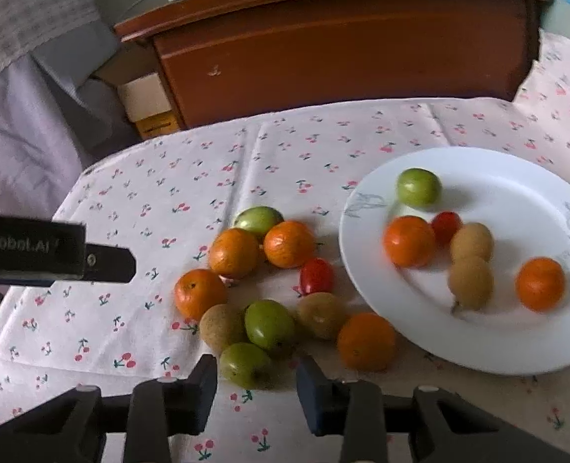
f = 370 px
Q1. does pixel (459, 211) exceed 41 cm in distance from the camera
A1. no

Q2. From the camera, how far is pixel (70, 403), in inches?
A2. approximately 2.8 in

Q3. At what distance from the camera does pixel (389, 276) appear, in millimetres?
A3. approximately 210 mm

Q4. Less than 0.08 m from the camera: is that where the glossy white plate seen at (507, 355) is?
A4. no

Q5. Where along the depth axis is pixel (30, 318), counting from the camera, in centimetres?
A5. approximately 25.6 cm

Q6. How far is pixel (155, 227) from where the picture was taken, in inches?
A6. approximately 12.4 in

